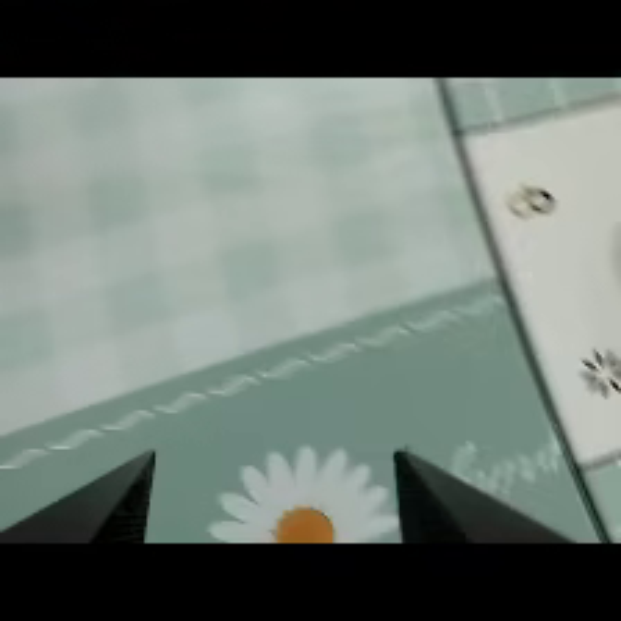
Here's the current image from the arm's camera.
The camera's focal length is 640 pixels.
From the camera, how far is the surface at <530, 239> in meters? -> 0.476 meters
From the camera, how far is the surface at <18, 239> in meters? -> 0.463 meters
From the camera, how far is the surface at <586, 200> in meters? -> 0.484 meters
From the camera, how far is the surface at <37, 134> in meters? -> 0.482 meters
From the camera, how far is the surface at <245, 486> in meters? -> 0.429 meters
